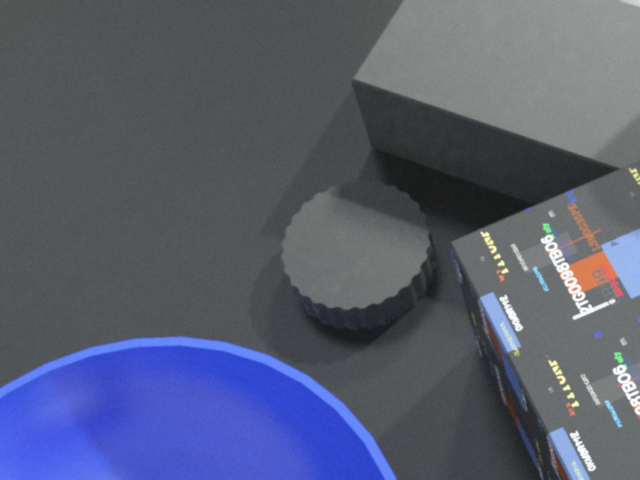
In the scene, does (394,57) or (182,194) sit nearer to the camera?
(394,57)

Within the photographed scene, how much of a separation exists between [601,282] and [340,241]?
121 millimetres

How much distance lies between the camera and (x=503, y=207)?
607 millimetres

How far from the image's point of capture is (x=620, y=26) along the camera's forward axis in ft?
1.924

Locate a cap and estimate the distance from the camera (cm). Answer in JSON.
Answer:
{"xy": [359, 255], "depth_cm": 59.1}

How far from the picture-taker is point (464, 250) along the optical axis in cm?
51.9

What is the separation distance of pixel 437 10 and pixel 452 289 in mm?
102

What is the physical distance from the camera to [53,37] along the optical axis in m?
0.697

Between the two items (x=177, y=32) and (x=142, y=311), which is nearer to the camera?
(x=142, y=311)

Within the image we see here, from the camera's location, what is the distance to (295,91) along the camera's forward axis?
656 millimetres

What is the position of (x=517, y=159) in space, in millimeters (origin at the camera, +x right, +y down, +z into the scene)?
(69, -28, 584)

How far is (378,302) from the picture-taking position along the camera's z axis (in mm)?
579

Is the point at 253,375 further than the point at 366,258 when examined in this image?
No

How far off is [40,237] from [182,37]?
10.4 centimetres

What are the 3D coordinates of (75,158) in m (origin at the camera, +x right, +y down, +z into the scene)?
(-0.096, -0.032, 0.660)

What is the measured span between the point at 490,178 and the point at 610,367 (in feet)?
0.438

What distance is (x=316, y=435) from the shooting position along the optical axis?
0.540 meters

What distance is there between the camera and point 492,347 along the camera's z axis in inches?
20.75
